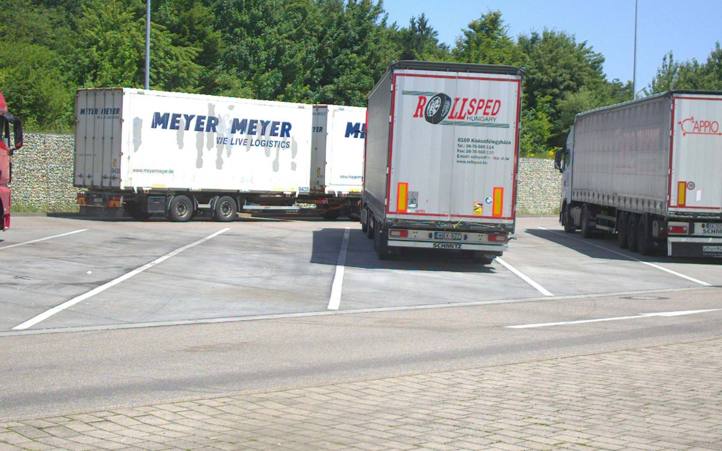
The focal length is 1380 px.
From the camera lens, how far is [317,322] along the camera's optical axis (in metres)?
17.1

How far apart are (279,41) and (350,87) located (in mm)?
3854

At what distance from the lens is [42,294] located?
19379mm

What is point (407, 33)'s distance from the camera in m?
63.8

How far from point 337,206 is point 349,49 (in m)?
13.2

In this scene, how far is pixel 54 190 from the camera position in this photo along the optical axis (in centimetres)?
4594

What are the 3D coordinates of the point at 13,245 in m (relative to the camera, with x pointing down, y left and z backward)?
(0.41, 7.21, -28.61)

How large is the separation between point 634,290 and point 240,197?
22680 mm

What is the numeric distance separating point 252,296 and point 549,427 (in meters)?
12.0

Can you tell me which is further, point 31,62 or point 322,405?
point 31,62

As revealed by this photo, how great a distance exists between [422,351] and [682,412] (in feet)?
14.5

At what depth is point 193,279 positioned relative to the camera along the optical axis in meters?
22.5

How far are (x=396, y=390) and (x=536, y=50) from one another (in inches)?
2576

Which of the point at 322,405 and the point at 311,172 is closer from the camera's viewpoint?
the point at 322,405

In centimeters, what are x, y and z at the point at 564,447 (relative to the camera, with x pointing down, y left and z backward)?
(128, -119, -802)

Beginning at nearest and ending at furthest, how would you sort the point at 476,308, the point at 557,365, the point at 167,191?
the point at 557,365
the point at 476,308
the point at 167,191

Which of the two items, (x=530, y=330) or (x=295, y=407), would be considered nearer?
(x=295, y=407)

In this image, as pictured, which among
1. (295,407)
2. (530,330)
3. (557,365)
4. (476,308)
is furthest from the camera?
(476,308)

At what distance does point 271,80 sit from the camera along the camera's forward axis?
5653 cm

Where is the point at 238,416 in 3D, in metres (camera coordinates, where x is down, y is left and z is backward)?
(1.19, 0.77, -8.65)

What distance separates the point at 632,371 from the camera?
37.2ft

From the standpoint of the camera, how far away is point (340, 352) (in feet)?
44.4

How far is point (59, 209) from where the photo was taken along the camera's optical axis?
1774 inches
